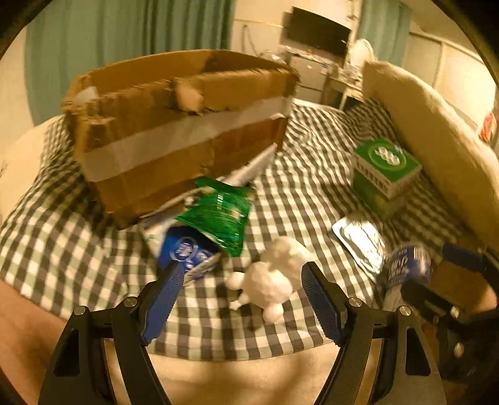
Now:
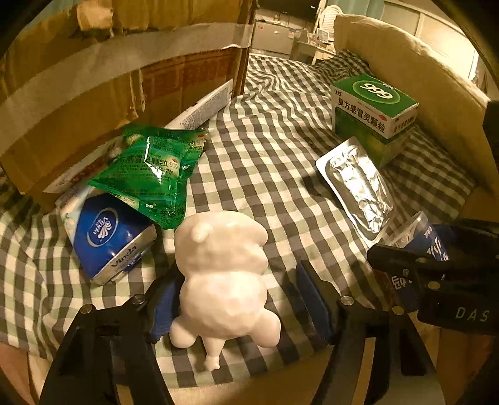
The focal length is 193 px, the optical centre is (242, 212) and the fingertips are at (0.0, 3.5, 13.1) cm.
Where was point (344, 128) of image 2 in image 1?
[359, 185]
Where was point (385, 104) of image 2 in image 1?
[391, 171]
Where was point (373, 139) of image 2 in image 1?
[379, 197]
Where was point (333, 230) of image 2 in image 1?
[339, 267]
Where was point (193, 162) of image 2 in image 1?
[247, 212]
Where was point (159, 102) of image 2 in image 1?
[222, 159]
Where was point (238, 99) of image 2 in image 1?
[278, 155]
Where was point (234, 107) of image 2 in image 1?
[274, 163]
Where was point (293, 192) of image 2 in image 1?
[313, 238]
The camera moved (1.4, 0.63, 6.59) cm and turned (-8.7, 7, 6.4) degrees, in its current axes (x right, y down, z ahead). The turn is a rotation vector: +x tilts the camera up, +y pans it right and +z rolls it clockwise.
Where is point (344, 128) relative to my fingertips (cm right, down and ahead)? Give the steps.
Same point in image 1: (359, 185)
Lens distortion: too large to triangulate
Estimated depth ≈ 19.7 cm
Right of the camera ≈ 12.6 cm
Down from the camera ≈ -10.4 cm
Offset = (right, down, depth) − fingertips = (12.6, -10.4, 19.7) − (0.0, 3.5, 13.1) = (12.6, -13.9, 6.6) cm
Between the fingers? no
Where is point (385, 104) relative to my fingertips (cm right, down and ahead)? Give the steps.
Same point in image 1: (391, 171)
Lens distortion: too large to triangulate
Estimated depth ≈ 13.0 cm
Right of the camera ≈ 14.4 cm
Down from the camera ≈ -10.9 cm
Offset = (right, down, depth) − fingertips = (14.4, -10.9, 13.0) − (0.0, 3.5, 13.1) = (14.4, -14.4, -0.1) cm
Between the fingers? no
